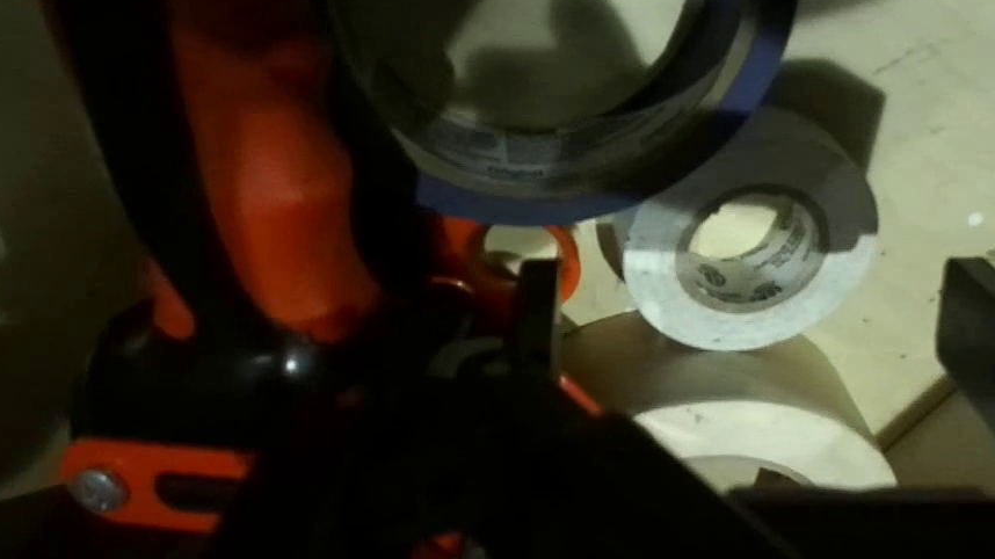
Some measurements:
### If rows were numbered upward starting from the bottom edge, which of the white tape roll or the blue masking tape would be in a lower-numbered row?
the white tape roll

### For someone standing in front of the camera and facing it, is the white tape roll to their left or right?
left

